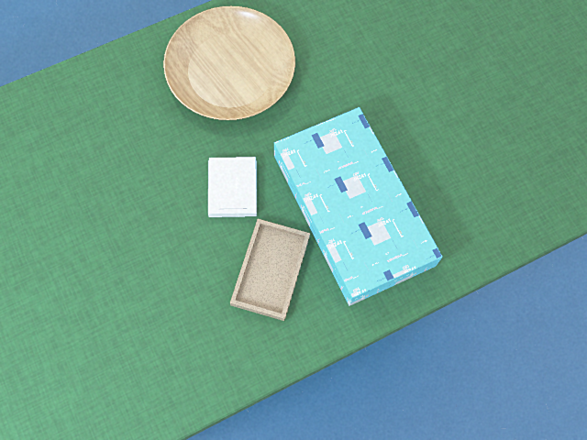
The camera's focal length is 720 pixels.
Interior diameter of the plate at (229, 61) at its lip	17.5 centimetres
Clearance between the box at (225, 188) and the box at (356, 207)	2.5 centimetres
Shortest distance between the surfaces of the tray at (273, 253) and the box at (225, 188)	0.8 centimetres
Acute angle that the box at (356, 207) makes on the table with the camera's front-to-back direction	27°
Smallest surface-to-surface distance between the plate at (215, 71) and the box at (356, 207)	5.5 centimetres
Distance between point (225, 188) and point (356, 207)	17.1 centimetres
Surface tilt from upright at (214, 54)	90°
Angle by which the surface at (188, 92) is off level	30°
